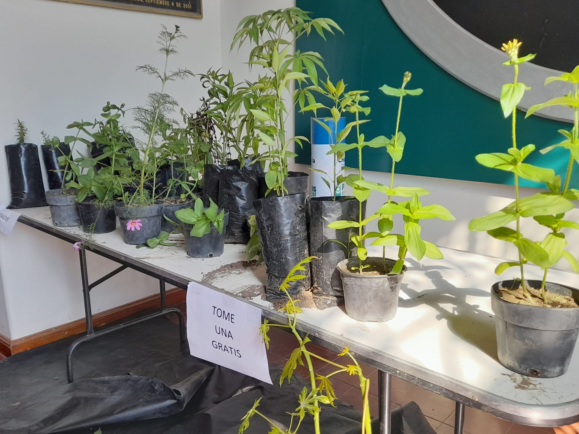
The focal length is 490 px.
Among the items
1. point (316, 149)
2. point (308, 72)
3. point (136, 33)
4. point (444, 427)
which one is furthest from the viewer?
point (136, 33)

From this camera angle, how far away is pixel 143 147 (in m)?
2.37

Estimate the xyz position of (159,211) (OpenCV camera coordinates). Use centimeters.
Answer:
(-45, -2, 170)

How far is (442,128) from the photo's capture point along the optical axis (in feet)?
7.10

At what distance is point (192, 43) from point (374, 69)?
1246 millimetres

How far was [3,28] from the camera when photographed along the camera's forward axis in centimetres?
229

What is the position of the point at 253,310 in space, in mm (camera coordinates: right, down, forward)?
(-83, 217, 1121)

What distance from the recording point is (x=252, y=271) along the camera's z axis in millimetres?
1384

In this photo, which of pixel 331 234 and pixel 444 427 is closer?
pixel 331 234

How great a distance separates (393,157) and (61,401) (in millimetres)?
1880

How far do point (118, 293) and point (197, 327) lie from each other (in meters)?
1.88

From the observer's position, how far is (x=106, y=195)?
1.81 m

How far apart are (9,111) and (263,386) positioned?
1.80 metres

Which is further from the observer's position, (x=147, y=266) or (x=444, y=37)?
(x=444, y=37)

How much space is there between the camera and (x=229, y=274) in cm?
135

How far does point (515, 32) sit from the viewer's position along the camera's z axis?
1.95 metres

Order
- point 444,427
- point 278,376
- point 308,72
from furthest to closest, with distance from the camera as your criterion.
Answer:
1. point 278,376
2. point 444,427
3. point 308,72

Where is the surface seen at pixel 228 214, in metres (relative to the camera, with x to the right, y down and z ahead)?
(-0.20, -0.01, 1.58)

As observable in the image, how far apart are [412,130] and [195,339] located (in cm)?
147

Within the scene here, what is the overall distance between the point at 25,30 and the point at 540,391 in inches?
102

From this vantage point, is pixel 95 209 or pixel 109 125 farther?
pixel 109 125

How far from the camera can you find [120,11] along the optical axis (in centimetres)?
268

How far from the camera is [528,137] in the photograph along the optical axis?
196 cm
